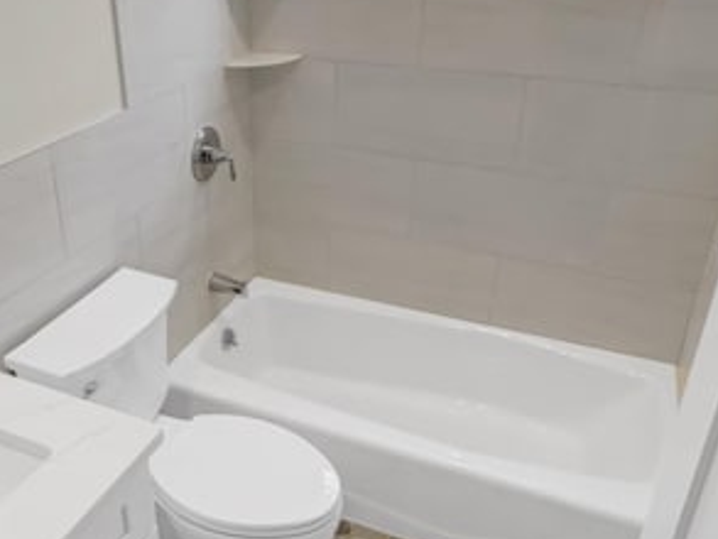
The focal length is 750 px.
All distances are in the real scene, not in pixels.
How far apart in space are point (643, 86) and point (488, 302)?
82 cm

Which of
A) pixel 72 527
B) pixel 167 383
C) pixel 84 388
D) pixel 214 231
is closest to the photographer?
pixel 72 527

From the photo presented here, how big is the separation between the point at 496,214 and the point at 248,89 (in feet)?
2.91

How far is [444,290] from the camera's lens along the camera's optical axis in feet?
8.42

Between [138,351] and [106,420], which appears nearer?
[106,420]

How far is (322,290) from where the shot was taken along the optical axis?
2.72 m

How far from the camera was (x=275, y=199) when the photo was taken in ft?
8.56

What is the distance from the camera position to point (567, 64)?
2.10 meters

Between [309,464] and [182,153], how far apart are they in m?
0.95

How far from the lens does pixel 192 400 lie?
215cm

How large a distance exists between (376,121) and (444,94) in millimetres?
235

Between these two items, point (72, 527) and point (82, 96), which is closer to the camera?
point (72, 527)

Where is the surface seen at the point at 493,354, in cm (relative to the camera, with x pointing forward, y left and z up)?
(254, -43, -28)

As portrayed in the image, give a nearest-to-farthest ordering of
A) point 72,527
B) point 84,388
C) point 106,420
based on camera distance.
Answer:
point 72,527
point 106,420
point 84,388

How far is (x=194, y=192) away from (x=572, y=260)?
1.17m

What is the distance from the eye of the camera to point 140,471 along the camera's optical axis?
3.88 feet

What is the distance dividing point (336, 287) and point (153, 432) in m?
1.55

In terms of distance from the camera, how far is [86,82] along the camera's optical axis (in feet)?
5.45

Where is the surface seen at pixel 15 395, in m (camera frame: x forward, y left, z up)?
(1.24, 0.60, -0.22)

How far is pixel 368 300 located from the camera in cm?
268

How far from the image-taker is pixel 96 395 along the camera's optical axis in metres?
1.59

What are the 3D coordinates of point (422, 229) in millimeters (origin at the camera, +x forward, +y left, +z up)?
(2481, -195, 134)
